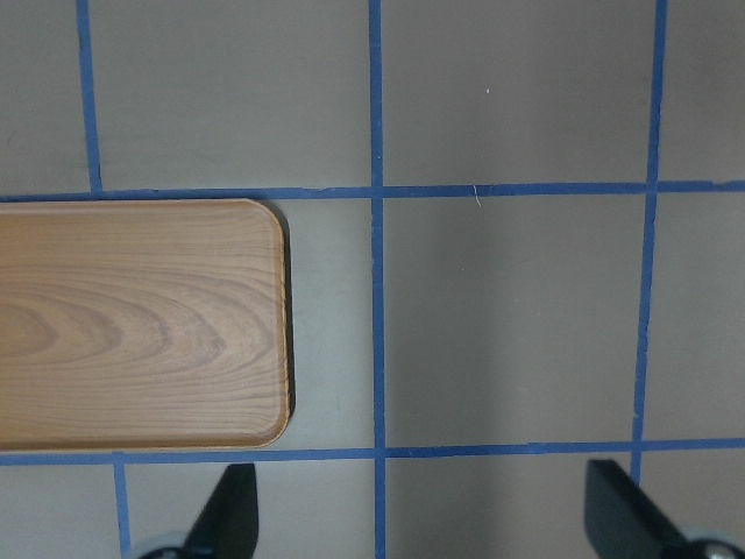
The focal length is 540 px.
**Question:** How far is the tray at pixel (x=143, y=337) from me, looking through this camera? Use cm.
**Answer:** 48.3 cm

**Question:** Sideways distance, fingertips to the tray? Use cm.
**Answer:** left 22.1 cm

